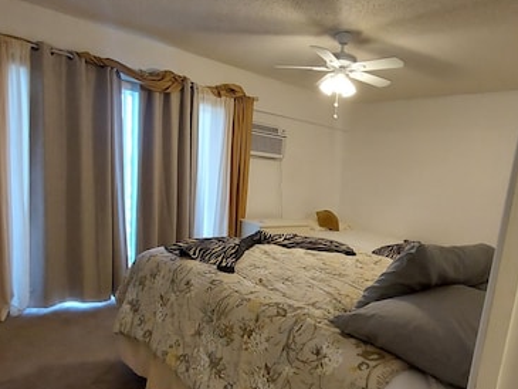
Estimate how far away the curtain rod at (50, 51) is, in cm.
282.2
